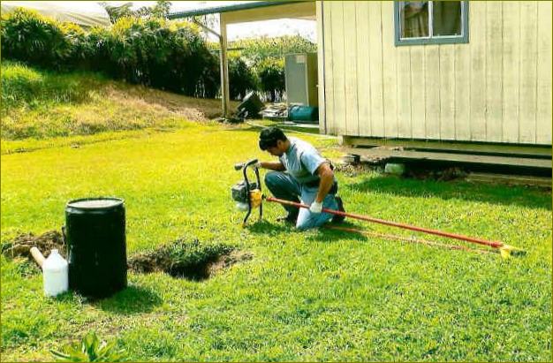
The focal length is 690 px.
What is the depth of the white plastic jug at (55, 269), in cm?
548.0
